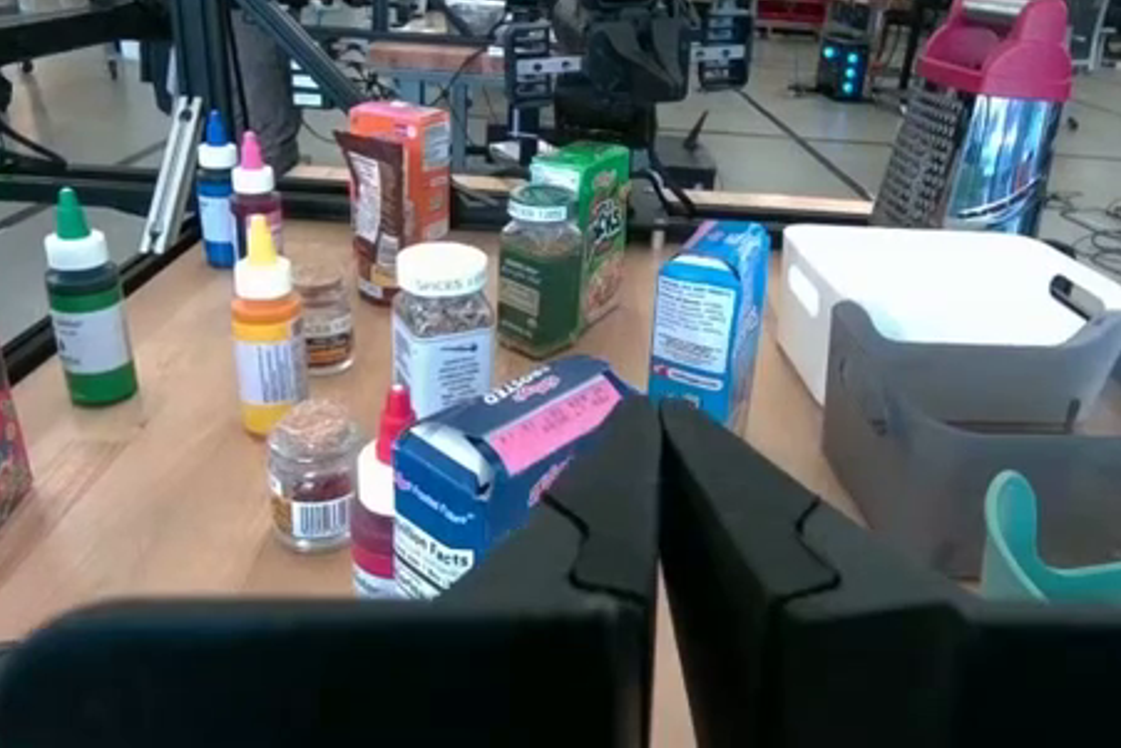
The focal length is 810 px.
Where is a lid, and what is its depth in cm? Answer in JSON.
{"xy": [443, 267], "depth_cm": 39.1}
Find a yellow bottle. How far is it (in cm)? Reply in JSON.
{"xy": [267, 309], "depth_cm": 40.5}
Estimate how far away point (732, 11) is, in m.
0.587
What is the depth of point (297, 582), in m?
0.340
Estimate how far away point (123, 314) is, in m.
0.447
